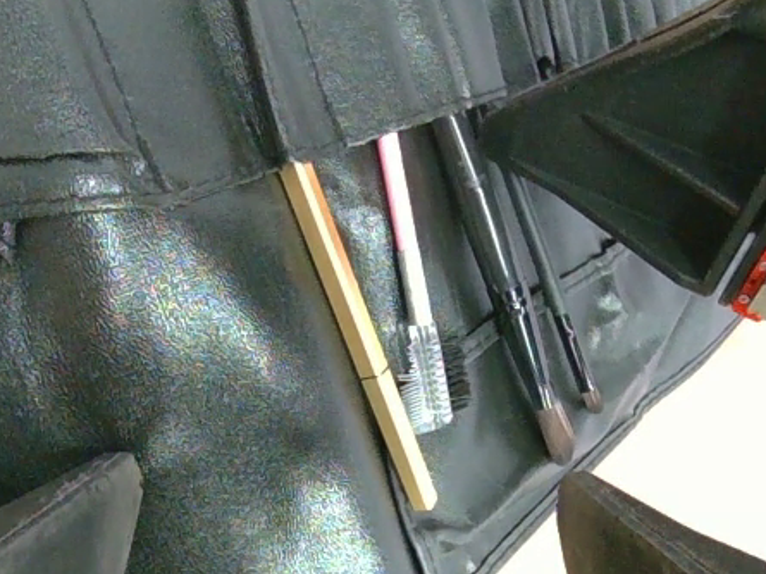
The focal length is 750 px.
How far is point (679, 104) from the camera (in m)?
0.18
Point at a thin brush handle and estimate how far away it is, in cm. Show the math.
Location: (391, 157)
Opposite edges: (386, 134), (421, 324)
Size in the image = √((421 − 386)² + (324 − 134)²) = 193 px
Actual size ≈ 5.1 cm
Depth = focal length × actual size ÷ size in the image = 750 × 5.1 ÷ 193 = 19.8 cm
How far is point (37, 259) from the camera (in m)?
0.14
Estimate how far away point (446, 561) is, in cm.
21.4
